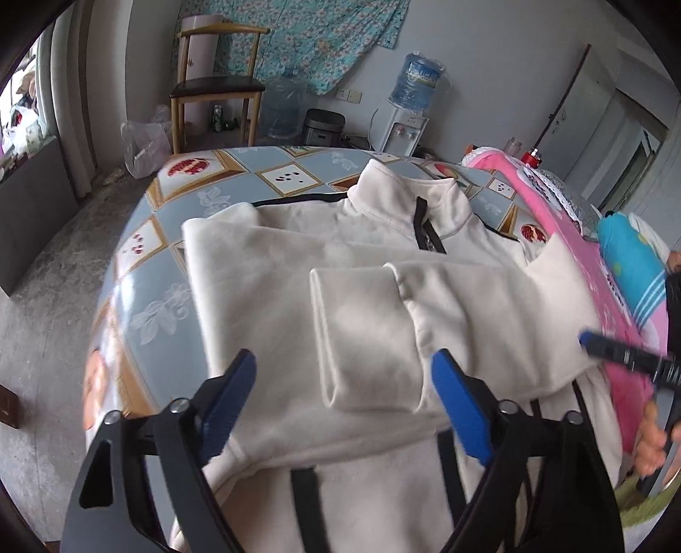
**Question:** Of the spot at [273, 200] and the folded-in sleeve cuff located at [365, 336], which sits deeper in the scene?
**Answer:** It's the spot at [273, 200].

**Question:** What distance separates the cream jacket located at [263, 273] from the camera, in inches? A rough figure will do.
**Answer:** Roughly 7in.

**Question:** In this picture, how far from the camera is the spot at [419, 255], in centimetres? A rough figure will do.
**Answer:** I'd estimate 25cm.

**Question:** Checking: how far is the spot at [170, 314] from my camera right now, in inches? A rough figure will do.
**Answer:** About 7in from the camera.

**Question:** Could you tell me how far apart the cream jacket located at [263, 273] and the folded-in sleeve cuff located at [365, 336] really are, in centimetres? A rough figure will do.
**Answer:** Somewhere around 9cm.

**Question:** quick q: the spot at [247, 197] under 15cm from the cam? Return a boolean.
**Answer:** false

